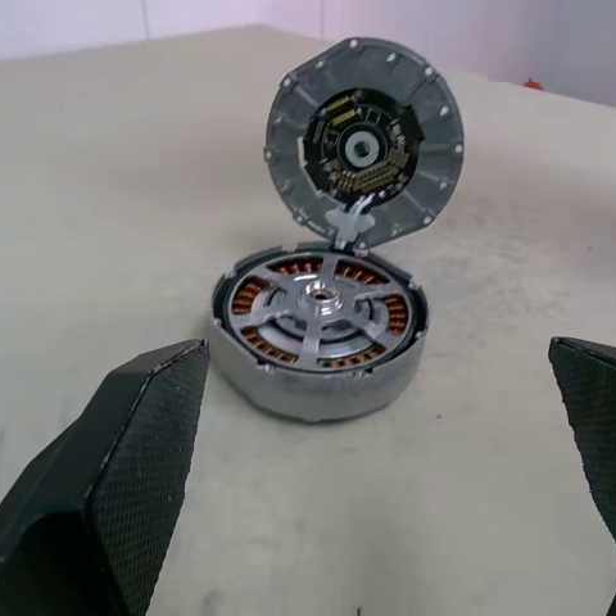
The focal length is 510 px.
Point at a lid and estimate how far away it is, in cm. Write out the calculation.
Location: (365, 148)
Edge pixels: (321, 55), (410, 233)
Size in the image = sqrt((410 - 321)**2 + (233 - 55)**2) = 199 px
Real size ~ 8.9 cm
Distance = focal length * real size / size in the image = 510 * 8.9 / 199 = 22.8 cm
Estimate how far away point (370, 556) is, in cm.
16.1
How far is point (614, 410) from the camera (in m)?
0.080
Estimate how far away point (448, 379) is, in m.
0.227
